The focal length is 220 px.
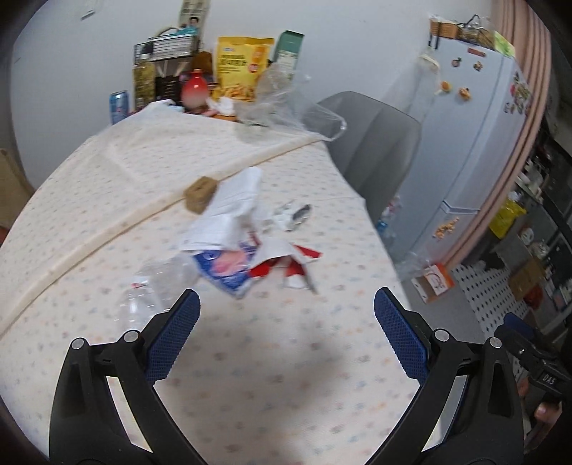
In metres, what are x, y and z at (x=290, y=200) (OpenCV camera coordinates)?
(0.007, -0.046, 0.345)

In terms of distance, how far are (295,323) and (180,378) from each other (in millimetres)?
122

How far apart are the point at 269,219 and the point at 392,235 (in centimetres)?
115.7

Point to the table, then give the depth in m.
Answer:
(268, 358), 0.171 m

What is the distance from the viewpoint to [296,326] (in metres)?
0.199

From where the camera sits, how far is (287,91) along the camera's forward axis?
369mm

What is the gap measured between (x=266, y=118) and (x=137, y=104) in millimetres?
576

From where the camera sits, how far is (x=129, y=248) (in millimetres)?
217

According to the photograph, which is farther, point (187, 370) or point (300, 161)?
point (300, 161)

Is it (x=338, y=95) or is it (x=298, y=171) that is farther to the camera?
(x=338, y=95)

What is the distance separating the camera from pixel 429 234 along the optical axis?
978 mm

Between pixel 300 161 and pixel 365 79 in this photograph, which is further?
pixel 365 79

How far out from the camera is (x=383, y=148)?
25.96 inches

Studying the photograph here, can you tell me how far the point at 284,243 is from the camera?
0.231 meters

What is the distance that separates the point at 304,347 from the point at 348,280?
10.2 centimetres

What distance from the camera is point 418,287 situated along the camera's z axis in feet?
3.926

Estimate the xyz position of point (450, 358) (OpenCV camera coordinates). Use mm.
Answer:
(55, 43, 48)

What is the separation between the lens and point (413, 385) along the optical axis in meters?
0.160
